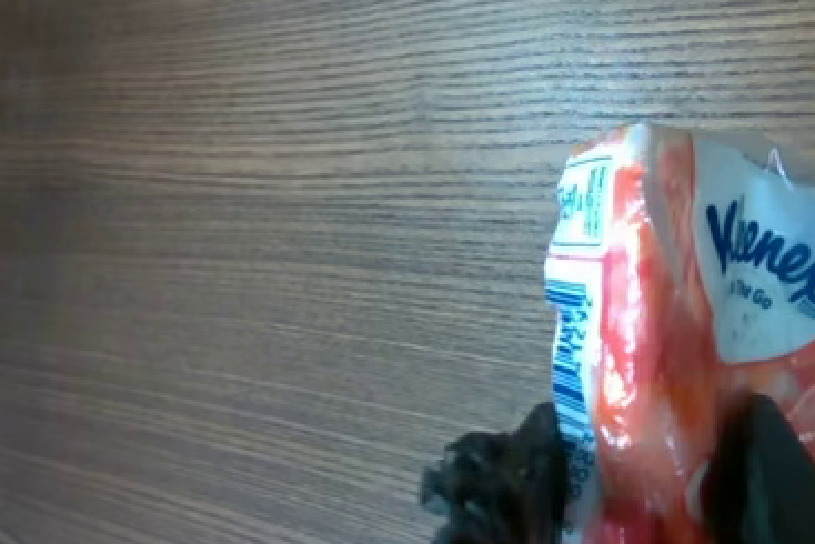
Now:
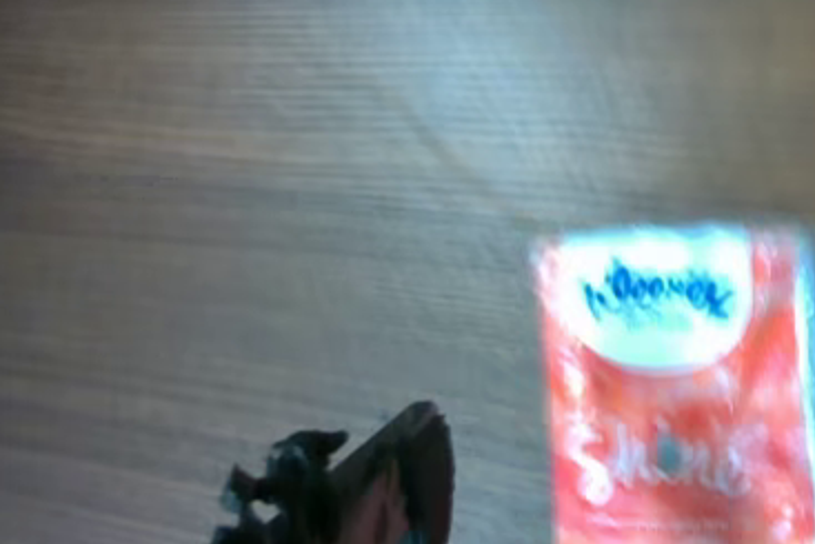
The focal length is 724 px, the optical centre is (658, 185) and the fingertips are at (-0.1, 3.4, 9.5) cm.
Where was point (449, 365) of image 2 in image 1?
[431, 379]
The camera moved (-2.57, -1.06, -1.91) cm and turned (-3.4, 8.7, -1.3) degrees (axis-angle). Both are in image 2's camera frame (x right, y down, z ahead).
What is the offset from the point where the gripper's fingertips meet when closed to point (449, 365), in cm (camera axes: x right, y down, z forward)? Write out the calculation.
Same point in image 1: (431, 379)
Lens distortion: small
Corrected for the turn = (431, 379) rotated by (3.4, -8.7, 1.3) degrees = (303, 337)
Shift in x = 303 - 449 = -146 px
Pixels from centre = 303 - 658 = -355 px
Depth = (focal length * move right - pixels from centre * move ahead) / shift = (724 * (-2.57) - (-355) * (-1.91)) / (-146) = (-1860.68 - 678.05) / (-146) = -2538.73 / (-146) = 17.4 cm
Right of the camera = (x - centre x) * depth / focal length = (449 - 658) * 17.4 / 724 = -5.0 cm
Down from the camera = (y - centre y) * depth / focal length = (365 - 185) * 17.4 / 724 = 4.3 cm
Offset = (right, down, depth) - fingertips = (-5.0, 4.3, 17.4) - (-0.1, 3.4, 9.5) = (-4.9, 0.9, 7.9) cm
If I closed now, would that point be between the fingertips? no
